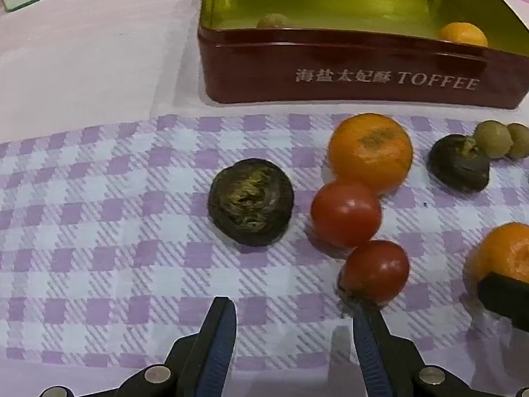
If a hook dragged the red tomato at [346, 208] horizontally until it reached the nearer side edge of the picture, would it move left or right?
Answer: right
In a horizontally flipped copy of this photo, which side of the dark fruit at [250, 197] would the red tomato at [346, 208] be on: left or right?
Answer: left
